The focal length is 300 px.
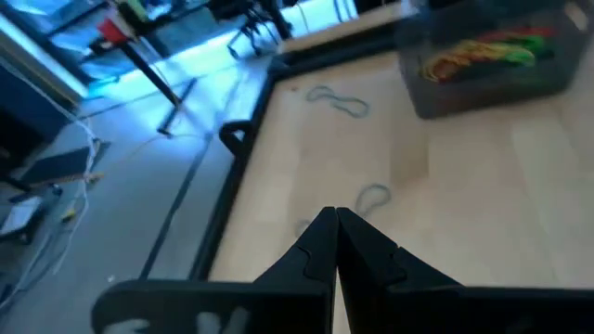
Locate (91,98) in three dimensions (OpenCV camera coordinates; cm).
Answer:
(-300.3, -102.9, 429.3)

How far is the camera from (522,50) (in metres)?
0.363

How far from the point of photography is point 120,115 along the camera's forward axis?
345.4 cm

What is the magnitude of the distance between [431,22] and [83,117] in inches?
184.59

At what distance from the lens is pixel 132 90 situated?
3.798 meters

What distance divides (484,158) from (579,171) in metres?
0.082

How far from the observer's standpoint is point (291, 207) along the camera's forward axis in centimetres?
42.1

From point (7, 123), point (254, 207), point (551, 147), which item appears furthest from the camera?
point (7, 123)

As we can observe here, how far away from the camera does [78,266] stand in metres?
2.033

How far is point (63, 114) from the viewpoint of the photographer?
12.797 feet

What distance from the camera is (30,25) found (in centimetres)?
384.5

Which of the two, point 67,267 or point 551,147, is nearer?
point 551,147

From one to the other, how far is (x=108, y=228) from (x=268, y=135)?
215.3 cm

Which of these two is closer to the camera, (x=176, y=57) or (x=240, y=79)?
(x=240, y=79)

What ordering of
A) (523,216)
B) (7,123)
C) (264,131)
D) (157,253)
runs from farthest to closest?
1. (7,123)
2. (157,253)
3. (264,131)
4. (523,216)

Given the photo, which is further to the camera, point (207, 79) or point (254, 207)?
point (207, 79)

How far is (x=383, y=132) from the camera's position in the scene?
435 millimetres

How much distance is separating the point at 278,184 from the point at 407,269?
1.317 ft

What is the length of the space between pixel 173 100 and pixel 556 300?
10.582 feet

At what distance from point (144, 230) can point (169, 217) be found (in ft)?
0.662

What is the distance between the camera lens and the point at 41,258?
2299 mm

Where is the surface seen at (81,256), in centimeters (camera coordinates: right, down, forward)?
(-153.7, 60.8, 209.3)

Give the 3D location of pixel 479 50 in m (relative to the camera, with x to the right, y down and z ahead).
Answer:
(0.239, -0.159, 0.395)
